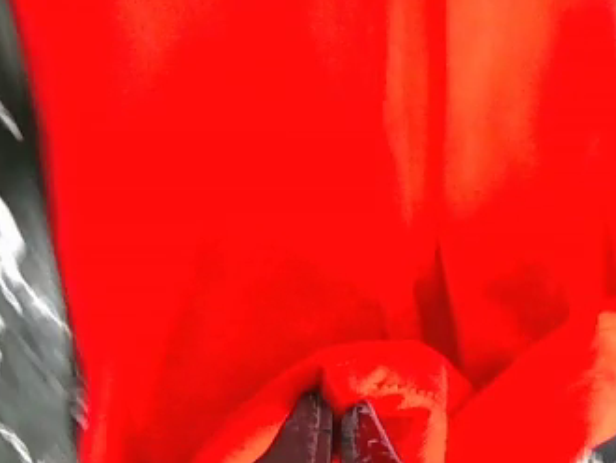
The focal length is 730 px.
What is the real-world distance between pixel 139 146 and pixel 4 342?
0.06m

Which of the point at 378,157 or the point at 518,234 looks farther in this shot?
the point at 518,234

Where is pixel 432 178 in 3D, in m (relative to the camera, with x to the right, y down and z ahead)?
(0.039, -0.016, 0.230)

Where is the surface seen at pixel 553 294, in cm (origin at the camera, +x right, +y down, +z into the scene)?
(8.5, 2.2, 24.8)

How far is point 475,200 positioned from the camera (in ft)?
0.77

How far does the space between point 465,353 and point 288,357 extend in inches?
2.39

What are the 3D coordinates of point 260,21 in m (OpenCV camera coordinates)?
(-0.012, -0.054, 0.197)

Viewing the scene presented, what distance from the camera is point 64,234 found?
7.66 inches

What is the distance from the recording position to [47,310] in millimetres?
200

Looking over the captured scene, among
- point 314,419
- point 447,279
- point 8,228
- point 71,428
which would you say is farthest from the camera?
point 447,279

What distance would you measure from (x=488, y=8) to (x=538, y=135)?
1.74 inches

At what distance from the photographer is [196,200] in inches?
8.06

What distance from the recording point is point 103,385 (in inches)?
8.33

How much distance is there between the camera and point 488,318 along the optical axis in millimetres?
240

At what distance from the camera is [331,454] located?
110 mm

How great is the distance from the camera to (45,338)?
0.20 metres

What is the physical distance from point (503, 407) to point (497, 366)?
28mm

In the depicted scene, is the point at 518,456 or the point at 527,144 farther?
the point at 527,144

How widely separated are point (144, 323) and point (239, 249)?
35 millimetres

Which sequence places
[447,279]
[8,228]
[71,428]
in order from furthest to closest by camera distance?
[447,279]
[71,428]
[8,228]

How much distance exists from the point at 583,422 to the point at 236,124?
13.5 cm

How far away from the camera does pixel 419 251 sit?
0.23m

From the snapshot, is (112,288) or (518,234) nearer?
(112,288)
